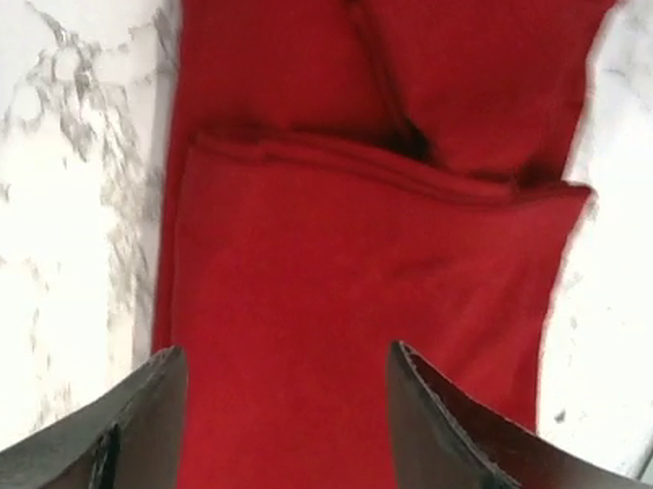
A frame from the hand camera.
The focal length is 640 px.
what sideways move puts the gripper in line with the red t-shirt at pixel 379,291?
Probably 0.04 metres right.
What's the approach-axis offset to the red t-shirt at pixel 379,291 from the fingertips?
The red t-shirt at pixel 379,291: 0.09 metres.
